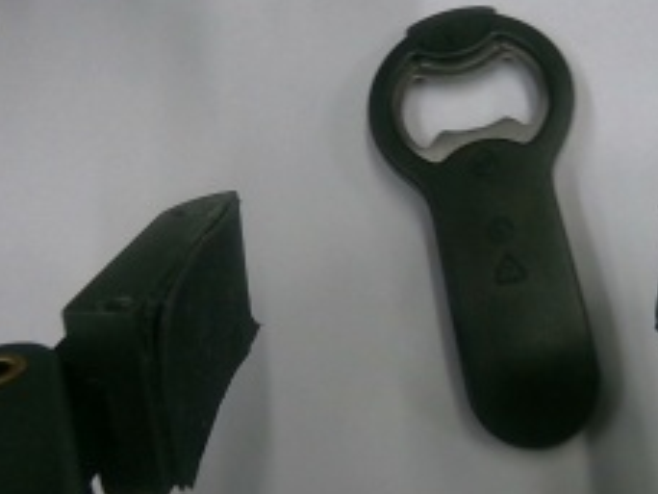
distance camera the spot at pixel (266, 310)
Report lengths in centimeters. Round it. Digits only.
15
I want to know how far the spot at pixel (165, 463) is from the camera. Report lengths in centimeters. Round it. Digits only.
8
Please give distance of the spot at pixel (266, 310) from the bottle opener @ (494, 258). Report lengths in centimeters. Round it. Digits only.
5
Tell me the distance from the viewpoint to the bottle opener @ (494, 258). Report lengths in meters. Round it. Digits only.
0.13
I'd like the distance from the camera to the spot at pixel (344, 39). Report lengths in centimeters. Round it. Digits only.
16
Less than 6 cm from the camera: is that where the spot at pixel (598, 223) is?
No.
